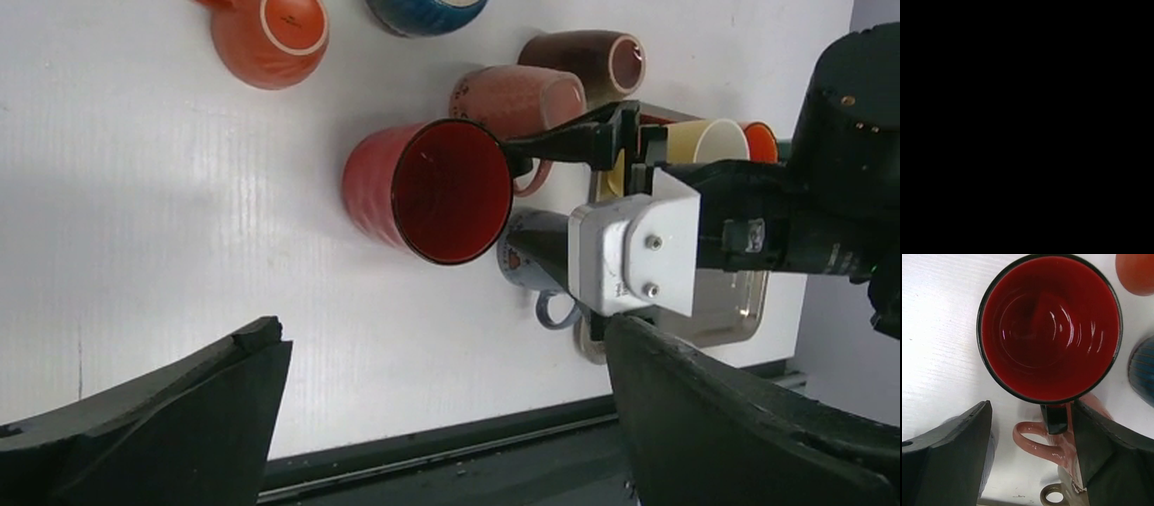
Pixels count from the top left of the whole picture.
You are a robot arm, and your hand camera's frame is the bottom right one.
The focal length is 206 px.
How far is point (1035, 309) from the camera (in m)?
0.183
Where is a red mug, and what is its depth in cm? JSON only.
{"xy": [1049, 327], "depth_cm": 19.0}
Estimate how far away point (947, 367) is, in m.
0.203
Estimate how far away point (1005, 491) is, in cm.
24.8
